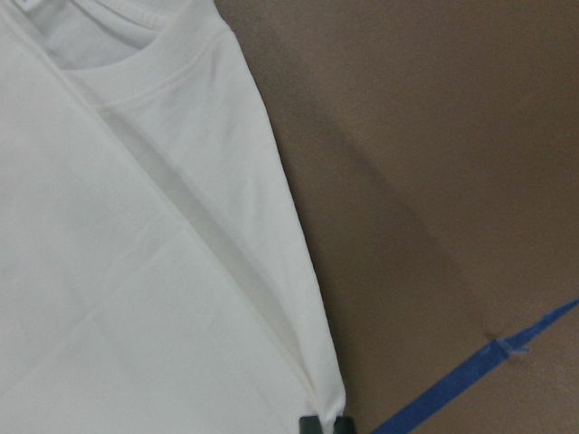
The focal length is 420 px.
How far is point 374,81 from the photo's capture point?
206 millimetres

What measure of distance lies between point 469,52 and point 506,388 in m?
0.16

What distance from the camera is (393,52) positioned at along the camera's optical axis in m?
0.21

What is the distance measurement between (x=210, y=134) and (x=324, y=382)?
0.13 meters

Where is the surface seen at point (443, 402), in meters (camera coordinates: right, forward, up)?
(0.072, 0.195, -0.088)

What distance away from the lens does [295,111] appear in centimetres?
21.0

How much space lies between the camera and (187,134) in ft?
0.71

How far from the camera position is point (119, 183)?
0.717 feet

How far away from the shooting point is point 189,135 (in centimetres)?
21.5

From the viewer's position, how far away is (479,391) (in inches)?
7.62

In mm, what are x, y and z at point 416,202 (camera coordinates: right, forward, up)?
(61, 201, 6)

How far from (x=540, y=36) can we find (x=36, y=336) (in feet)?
0.97

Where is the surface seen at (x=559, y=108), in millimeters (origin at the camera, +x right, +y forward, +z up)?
(126, 195, 50)

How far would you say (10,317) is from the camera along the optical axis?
223 millimetres

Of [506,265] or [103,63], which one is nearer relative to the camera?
[506,265]

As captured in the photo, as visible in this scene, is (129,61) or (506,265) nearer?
(506,265)

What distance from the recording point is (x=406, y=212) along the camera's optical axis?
7.93 inches

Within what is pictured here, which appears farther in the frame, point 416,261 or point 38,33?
point 38,33

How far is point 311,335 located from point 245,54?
0.467 feet

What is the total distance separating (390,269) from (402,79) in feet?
0.31

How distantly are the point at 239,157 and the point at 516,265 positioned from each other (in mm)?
142
